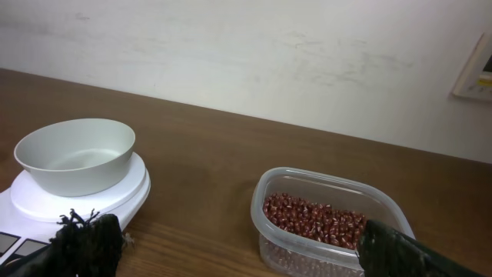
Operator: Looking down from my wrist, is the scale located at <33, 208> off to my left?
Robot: Yes
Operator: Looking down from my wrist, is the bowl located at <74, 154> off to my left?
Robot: Yes
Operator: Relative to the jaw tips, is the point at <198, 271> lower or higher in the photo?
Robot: Lower
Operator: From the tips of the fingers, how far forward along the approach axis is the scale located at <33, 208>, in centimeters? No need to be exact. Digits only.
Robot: 13
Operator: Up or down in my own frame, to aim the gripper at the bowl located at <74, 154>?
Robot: down
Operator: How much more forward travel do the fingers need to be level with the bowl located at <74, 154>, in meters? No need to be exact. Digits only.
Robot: 0.22
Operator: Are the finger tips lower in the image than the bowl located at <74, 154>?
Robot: Yes
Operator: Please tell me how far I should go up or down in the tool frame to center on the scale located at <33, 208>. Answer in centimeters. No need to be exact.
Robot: 11 down
